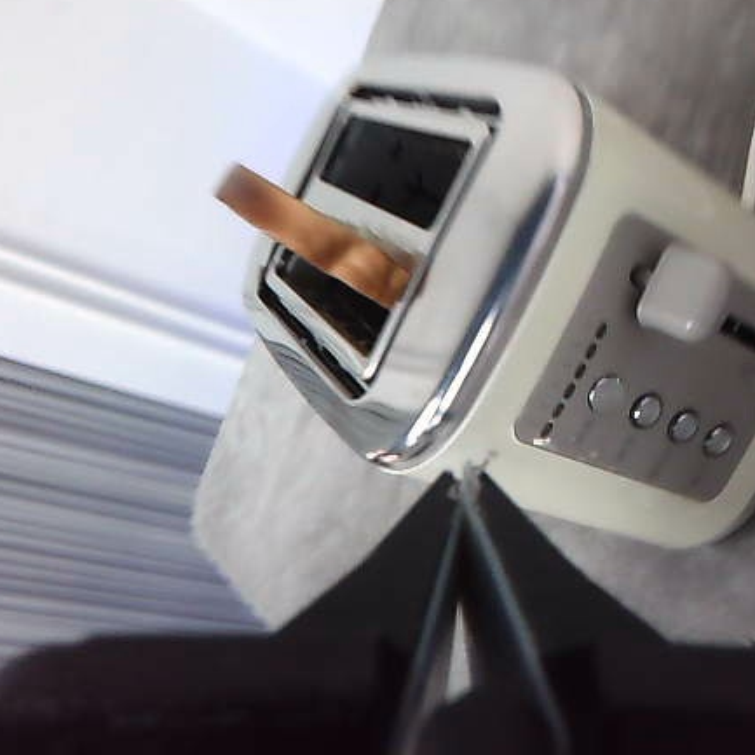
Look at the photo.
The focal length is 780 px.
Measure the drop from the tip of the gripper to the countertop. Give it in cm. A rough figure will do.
23
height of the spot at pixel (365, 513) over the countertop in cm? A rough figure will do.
0
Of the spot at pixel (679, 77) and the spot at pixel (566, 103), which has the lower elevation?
spot at pixel (679, 77)
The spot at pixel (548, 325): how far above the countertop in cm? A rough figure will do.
16
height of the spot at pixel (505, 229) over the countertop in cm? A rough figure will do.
18
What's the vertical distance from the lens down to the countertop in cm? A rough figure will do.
31
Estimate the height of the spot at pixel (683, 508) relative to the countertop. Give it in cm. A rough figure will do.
6
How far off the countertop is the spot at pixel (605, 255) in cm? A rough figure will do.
15
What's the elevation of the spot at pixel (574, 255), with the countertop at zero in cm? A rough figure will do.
16
